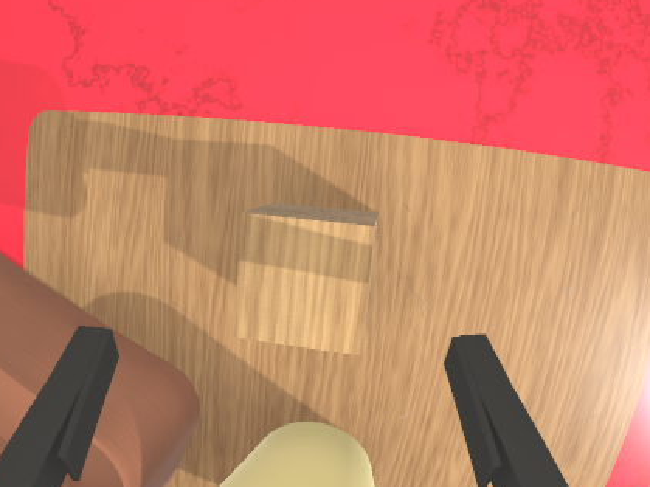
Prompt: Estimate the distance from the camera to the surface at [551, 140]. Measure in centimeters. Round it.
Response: 21

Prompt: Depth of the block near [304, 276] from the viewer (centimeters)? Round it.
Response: 18

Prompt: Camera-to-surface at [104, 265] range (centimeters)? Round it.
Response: 24

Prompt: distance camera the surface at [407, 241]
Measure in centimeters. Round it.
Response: 22

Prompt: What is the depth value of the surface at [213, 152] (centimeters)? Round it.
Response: 23

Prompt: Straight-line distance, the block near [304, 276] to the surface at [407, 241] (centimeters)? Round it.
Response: 6

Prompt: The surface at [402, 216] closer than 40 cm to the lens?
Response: Yes

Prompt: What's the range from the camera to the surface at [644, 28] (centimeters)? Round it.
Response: 19

